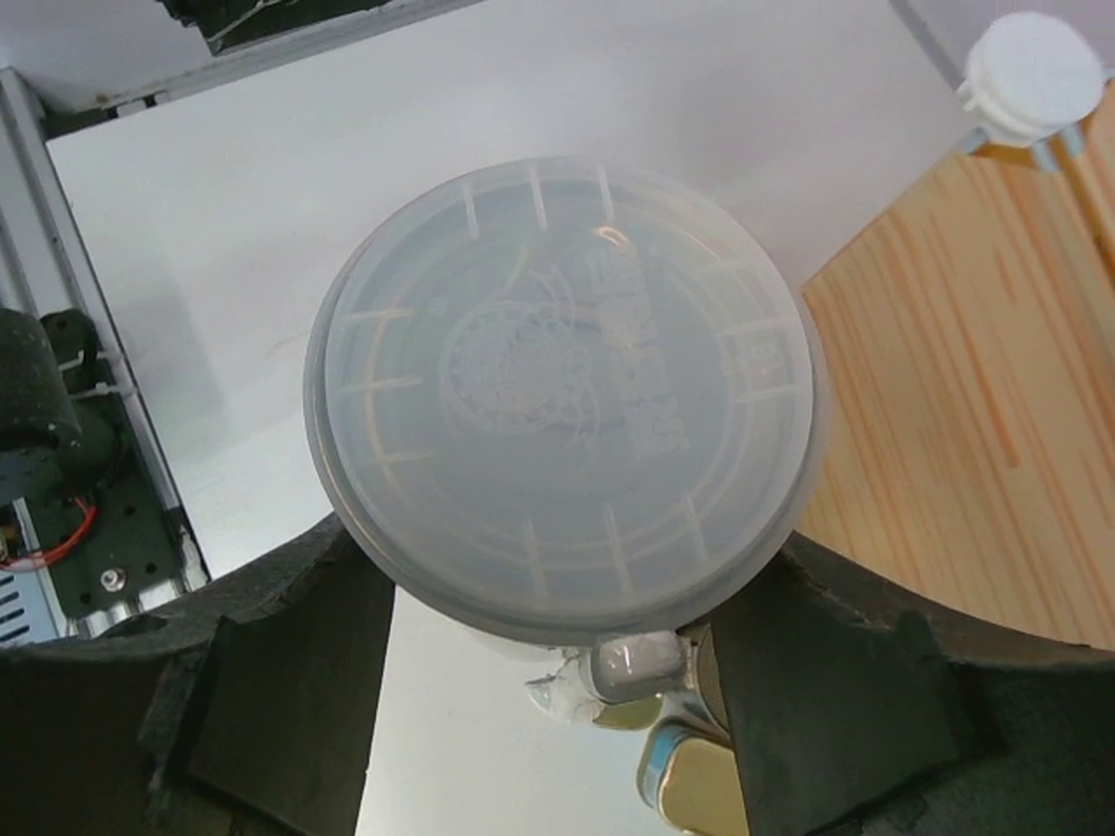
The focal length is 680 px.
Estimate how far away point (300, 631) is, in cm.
8.3
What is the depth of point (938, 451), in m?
0.250
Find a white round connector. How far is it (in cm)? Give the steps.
Pixel: (1035, 82)
Edge pixels: (981, 121), (1079, 35)
Size in pixels = sqrt((1079 - 981)**2 + (121 - 35)**2) = 130 px
Real size ~ 3.6 cm
Depth = focal length * real size / size in pixels = 680 * 3.6 / 130 = 18.8 cm
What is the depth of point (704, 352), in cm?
9.1
